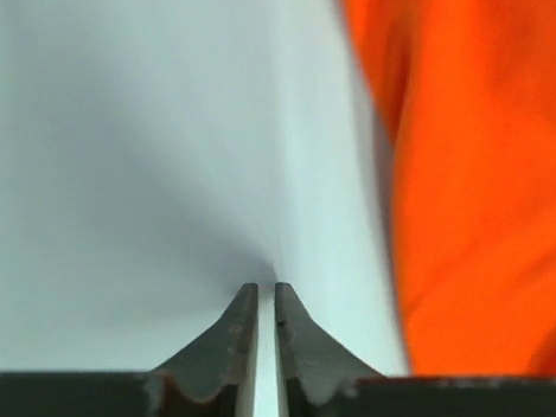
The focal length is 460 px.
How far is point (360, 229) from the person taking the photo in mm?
148

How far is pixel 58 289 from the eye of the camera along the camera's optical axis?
124mm

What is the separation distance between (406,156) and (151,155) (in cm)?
7.5

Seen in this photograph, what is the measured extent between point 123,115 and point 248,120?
32 millimetres

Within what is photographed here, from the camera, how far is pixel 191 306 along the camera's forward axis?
0.451ft

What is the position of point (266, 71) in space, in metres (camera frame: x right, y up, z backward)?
(-0.003, 0.036, -0.126)

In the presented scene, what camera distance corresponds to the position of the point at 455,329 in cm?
16.4

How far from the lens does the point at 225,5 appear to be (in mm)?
119

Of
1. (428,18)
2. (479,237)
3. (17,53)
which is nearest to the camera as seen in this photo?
(17,53)

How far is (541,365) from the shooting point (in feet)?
0.553

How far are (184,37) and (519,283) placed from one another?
0.137 meters

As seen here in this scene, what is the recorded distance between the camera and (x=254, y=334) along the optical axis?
9.8cm

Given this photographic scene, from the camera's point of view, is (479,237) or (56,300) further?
(479,237)

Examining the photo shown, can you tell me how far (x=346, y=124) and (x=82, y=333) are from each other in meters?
0.097

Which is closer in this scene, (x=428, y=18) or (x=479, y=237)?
(x=428, y=18)

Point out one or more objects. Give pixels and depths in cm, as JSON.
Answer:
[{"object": "orange cloth", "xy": [504, 164], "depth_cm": 15.2}]

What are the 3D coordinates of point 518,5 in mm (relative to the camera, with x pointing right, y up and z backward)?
(68, 57, -136)

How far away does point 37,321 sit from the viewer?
0.124m
